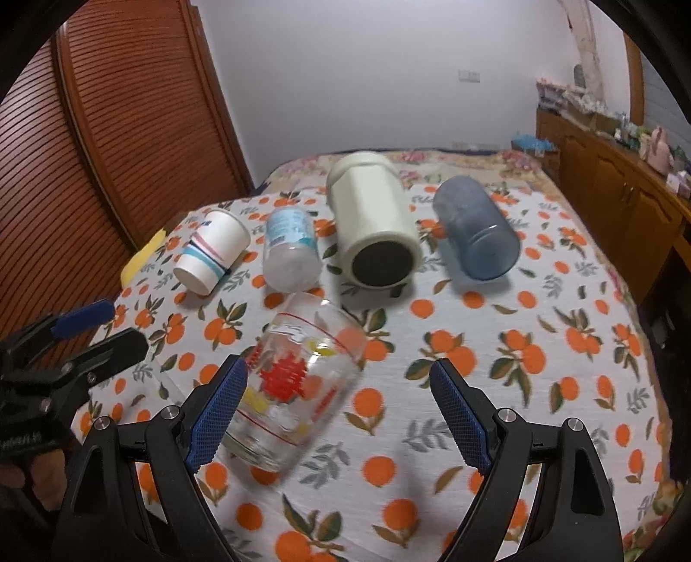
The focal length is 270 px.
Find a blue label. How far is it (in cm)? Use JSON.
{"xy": [286, 225], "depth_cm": 24.6}
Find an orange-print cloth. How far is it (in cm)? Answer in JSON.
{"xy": [550, 338], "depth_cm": 16.8}
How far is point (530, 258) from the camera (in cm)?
23.3
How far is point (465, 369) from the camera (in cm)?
17.2
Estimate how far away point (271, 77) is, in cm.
157.2
